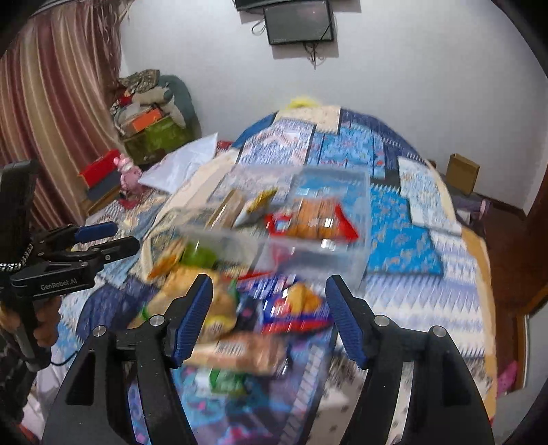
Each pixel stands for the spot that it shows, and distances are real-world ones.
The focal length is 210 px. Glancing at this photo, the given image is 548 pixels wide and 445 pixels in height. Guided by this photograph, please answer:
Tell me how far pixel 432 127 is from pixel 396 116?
258 mm

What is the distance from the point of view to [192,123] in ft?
5.094

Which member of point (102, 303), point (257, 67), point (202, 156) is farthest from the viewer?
point (257, 67)

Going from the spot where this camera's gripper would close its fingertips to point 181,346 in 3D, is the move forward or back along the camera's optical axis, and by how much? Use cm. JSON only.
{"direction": "back", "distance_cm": 6.2}

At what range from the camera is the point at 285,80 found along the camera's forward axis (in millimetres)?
1132

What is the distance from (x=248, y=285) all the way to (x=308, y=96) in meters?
1.341

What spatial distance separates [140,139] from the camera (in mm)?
1285

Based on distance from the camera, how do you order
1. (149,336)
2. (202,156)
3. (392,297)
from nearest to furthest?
(149,336) → (392,297) → (202,156)

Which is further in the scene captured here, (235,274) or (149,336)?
(235,274)

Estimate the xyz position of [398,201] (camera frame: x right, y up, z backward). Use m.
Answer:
(0.241, 0.048, -0.335)

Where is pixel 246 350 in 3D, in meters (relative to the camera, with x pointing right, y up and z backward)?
(-0.017, -0.103, -0.156)

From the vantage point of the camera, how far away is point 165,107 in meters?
1.321

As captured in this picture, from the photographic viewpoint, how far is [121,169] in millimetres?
870

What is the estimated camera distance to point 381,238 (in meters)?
0.280

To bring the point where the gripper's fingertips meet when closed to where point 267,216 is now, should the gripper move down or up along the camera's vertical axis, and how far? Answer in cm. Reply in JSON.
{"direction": "up", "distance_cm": 5.3}

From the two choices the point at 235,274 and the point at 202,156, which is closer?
the point at 235,274

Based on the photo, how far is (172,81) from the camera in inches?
50.31

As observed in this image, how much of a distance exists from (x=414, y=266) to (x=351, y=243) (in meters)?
0.096

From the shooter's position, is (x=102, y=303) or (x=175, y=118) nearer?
(x=102, y=303)

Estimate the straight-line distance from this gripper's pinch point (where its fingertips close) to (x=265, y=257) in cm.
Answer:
12.5

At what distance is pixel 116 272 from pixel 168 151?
1358 millimetres

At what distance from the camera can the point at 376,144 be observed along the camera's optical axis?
0.471 meters

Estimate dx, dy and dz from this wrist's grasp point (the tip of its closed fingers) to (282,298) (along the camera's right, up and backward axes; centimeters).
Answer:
(1.3, -2.9, -5.7)

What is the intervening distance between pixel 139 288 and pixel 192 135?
1.643 metres

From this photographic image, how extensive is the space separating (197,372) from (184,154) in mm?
992

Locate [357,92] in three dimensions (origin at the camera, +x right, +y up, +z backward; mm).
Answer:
(549, 823, -1014)

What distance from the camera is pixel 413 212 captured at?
31.2cm
